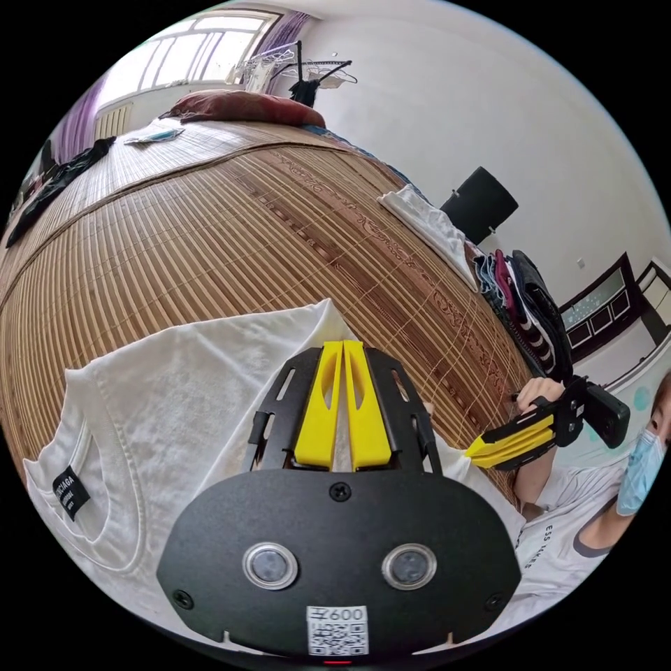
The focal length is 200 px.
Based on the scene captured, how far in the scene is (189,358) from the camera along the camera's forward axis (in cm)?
15.4

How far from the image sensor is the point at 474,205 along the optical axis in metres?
1.484

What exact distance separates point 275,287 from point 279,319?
50mm

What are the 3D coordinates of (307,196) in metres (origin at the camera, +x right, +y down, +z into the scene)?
(-0.054, -0.263, 0.304)

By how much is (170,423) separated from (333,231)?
0.334 meters

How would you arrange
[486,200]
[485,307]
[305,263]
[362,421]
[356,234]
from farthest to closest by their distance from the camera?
[486,200], [485,307], [356,234], [305,263], [362,421]

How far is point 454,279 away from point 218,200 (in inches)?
19.85

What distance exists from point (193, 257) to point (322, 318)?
0.602 ft

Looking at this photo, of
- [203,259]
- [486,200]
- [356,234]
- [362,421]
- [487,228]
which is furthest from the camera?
[487,228]

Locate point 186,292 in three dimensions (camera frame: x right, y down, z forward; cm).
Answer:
(-16.8, -5.4, 17.9)

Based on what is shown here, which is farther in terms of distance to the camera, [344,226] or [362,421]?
[344,226]

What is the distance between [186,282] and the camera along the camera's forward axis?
18.3 centimetres

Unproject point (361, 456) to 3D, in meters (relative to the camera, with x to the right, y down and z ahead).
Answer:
(0.008, 0.041, 0.063)

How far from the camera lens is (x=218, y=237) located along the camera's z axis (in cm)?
22.4

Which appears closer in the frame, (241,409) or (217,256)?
(241,409)

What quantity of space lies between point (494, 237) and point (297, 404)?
9.534ft

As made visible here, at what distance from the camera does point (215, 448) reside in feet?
0.449

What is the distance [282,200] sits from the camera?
0.952ft

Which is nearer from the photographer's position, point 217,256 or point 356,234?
point 217,256

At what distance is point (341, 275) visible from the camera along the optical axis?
284 millimetres

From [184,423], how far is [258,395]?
7.5 centimetres

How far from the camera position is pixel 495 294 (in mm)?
502

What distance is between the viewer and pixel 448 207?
1666 mm
